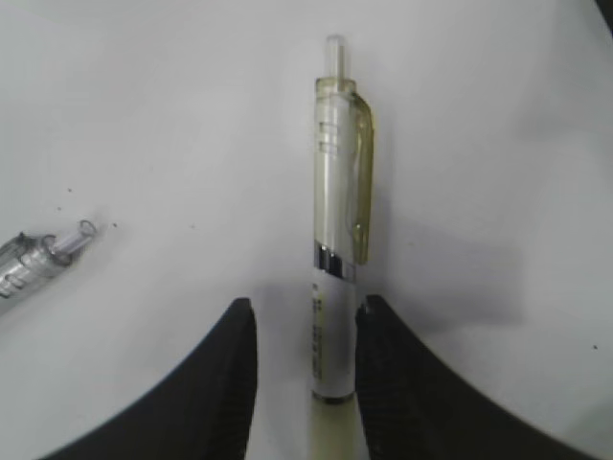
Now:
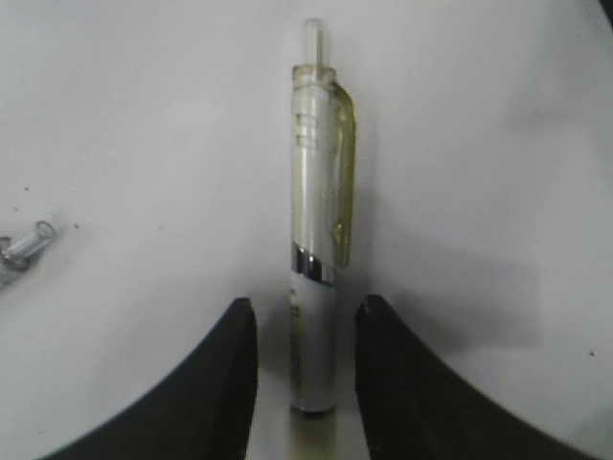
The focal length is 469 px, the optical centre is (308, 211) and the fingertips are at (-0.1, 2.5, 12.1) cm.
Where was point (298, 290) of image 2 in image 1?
[320, 285]
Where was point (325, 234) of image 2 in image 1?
[345, 233]
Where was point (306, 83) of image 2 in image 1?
[328, 94]
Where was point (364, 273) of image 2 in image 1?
[381, 271]
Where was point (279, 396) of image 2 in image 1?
[303, 383]
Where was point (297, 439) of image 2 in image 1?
[317, 424]
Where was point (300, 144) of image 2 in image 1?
[322, 150]
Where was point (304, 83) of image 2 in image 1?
[326, 94]
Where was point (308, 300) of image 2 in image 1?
[329, 294]
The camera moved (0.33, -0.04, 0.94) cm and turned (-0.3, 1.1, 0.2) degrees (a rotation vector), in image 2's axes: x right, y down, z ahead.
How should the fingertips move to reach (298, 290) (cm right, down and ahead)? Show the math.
Match in image 1: (320, 285)
Lens distortion: small
Corrected for the turn = (320, 285) rotated by (0.3, -1.1, -0.2) degrees = (311, 282)
Disparity in x = 311 - 298 = 13 px
Pixels from centre = 311 - 308 = 3 px
Depth = (focal length · move right - pixels from centre · move ahead) / disparity = (469 · 0.33 - 3 · 0.94) / 13 = (154.77 - 2.82) / 13 = 151.95 / 13 = 11.7 cm
Right of the camera = (x - centre x) · depth / focal length = (298 - 308) · 11.7 / 469 = -0.2 cm
Down from the camera = (y - centre y) · depth / focal length = (290 - 211) · 11.7 / 469 = 2.0 cm
Offset = (right, down, depth) - fingertips = (-0.2, 2.0, 11.7) - (-0.1, 2.5, 12.1) = (-0.1, -0.5, -0.4) cm
If I closed now, would that point be between the fingertips? yes
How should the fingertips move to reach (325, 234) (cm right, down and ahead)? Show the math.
Match in image 1: (345, 233)
Lens distortion: small
Corrected for the turn = (345, 233) rotated by (0.3, -1.1, -0.2) degrees = (336, 230)
Disparity in x = 336 - 325 = 11 px
Pixels from centre = 336 - 308 = 28 px
Depth = (focal length · move right - pixels from centre · move ahead) / disparity = (469 · 0.33 - 28 · 0.94) / 11 = (154.77 - 26.32) / 11 = 128.45 / 11 = 11.7 cm
Right of the camera = (x - centre x) · depth / focal length = (325 - 308) · 11.7 / 469 = 0.4 cm
Down from the camera = (y - centre y) · depth / focal length = (234 - 211) · 11.7 / 469 = 0.6 cm
Offset = (right, down, depth) - fingertips = (0.4, 0.6, 11.7) - (-0.1, 2.5, 12.1) = (0.5, -1.9, -0.4) cm
If I closed now, would that point be between the fingertips? no
